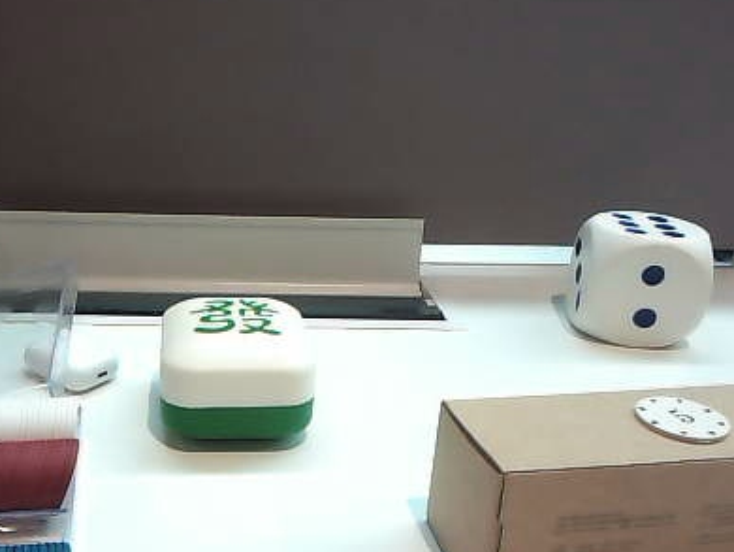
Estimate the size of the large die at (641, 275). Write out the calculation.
Physical span ≈ 10.0 cm
Endpoints: (632, 346), (649, 213)
Apparent span = sqrt((649 - 632)^2 + (346 - 213)^2) = 134 px
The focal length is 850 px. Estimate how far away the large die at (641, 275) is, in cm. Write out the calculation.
Distance from the camera = focal length * physical span / apparent span = 850 * 10.0 / 134 = 63.4 cm
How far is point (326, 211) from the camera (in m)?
0.749
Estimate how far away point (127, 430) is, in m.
0.495
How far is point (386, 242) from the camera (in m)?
0.729
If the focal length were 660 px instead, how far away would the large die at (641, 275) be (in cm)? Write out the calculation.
Distance from the camera = focal length * physical span / apparent span = 660 * 10.0 / 134 = 49.3 cm
